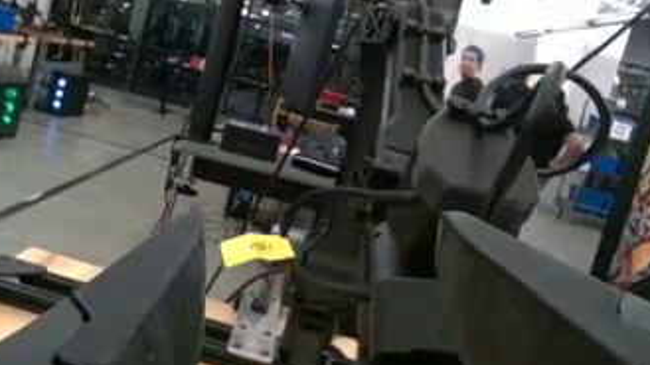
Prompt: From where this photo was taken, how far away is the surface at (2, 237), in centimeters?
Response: 296.7 centimeters

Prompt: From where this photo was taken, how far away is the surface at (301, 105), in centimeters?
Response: 121.5 centimeters

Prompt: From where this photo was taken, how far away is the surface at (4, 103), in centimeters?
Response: 460.4 centimeters

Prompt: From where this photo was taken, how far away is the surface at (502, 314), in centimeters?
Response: 8.8 centimeters

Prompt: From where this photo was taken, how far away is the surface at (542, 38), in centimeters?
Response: 541.6 centimeters

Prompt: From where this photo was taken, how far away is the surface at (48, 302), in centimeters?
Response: 69.2 centimeters

